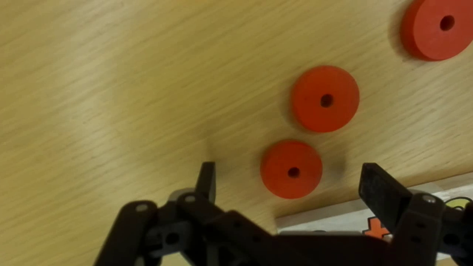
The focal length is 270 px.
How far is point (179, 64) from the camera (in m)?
0.15
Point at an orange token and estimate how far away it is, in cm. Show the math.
Pixel: (291, 184)
Edges: (260, 169), (322, 169)
Size in the image = 322 − 260 = 62 px
Physical size ≈ 3.6 cm
Depth = focal length × physical size / size in the image = 270 × 3.6 / 62 = 15.7 cm
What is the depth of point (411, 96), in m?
0.16
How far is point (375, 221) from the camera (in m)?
0.17
